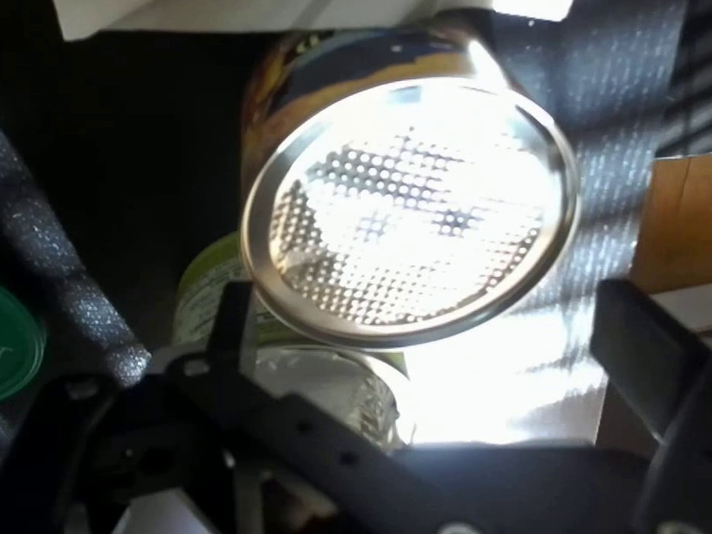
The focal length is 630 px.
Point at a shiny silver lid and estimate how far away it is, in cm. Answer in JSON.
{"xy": [411, 208], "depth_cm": 15.5}
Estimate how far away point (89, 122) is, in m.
0.200
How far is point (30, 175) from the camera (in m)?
0.209
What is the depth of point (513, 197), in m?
0.154
